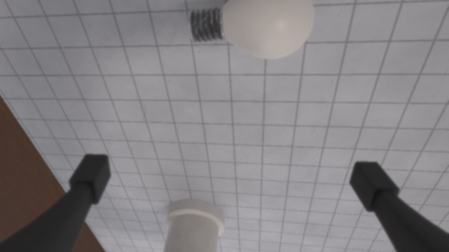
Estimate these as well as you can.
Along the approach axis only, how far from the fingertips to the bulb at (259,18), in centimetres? 10.1 cm.
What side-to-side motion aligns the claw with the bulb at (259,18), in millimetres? 24 mm to the right or so.
